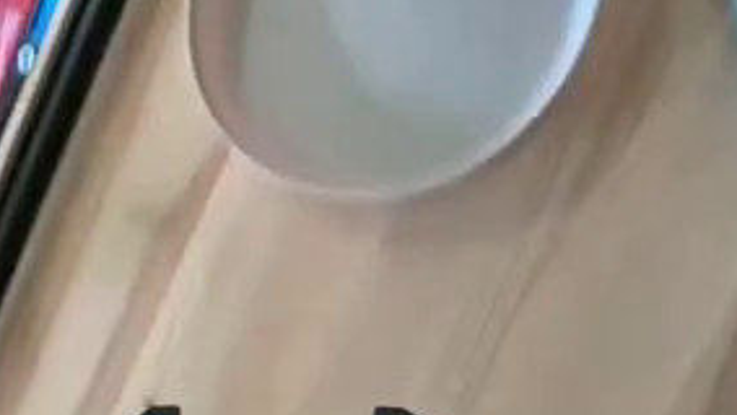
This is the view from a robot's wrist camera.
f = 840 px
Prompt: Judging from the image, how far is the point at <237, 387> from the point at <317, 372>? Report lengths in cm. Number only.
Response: 4.2

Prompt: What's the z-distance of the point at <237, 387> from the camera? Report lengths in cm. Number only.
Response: 39.7

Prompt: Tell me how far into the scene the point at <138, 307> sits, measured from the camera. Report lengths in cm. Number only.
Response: 42.0

